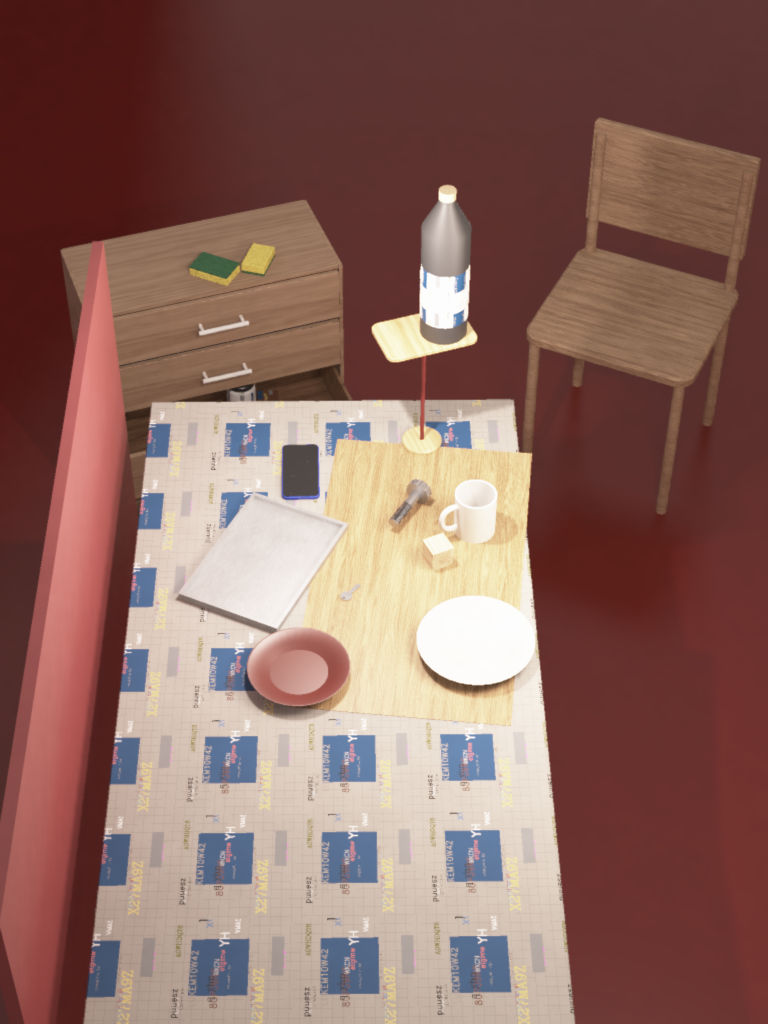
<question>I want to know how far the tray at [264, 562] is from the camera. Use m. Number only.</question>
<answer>3.43</answer>
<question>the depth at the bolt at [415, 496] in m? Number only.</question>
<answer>3.51</answer>
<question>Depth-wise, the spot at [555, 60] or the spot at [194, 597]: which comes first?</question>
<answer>spot at [194, 597]</answer>
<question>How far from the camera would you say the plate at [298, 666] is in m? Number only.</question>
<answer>3.25</answer>
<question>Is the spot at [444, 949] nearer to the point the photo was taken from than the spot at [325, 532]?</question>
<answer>yes</answer>
